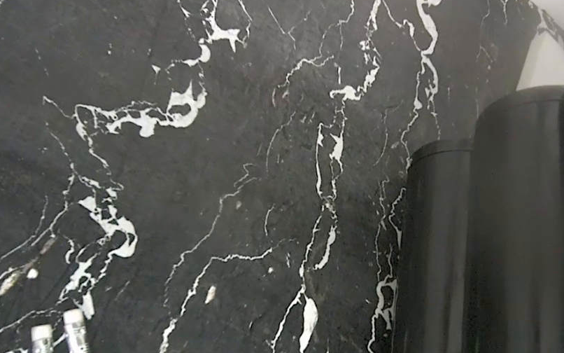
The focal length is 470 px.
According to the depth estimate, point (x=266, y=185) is 0.264 m from the camera.
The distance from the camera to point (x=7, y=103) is 0.230 m.
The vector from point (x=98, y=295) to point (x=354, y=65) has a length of 0.200 m.
